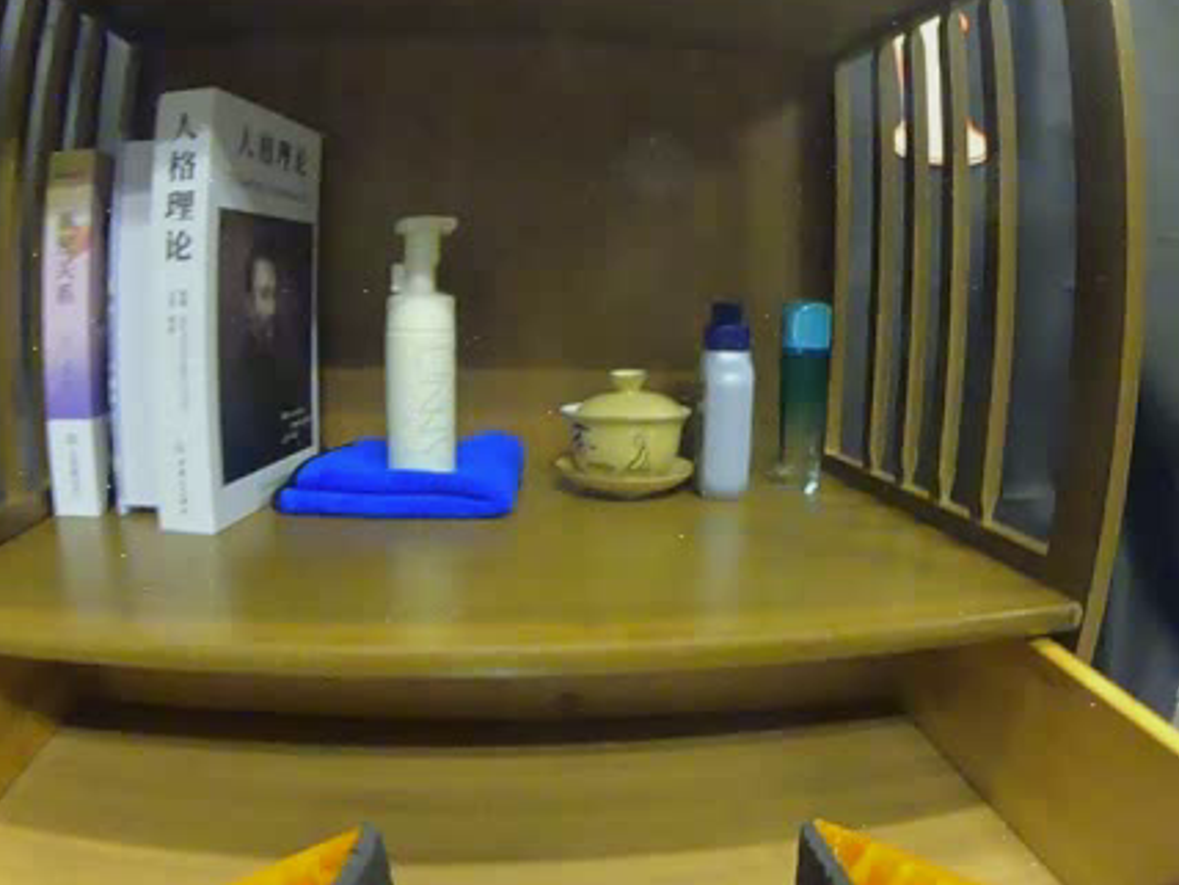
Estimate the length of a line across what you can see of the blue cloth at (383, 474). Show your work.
Actual size: about 13.0 cm
Edges: (296, 474), (522, 474)
Size in pixels = 522 - 296 = 226 px
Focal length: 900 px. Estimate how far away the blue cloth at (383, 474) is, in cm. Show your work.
Depth = focal length * actual size / size in pixels = 900 * 13.0 / 226 = 51.8 cm
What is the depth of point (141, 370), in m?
0.439
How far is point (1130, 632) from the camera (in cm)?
106.8
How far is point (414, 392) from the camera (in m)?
0.530
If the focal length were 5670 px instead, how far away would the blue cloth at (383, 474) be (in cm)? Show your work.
Depth = focal length * actual size / size in pixels = 5670 * 13.0 / 226 = 326.2 cm
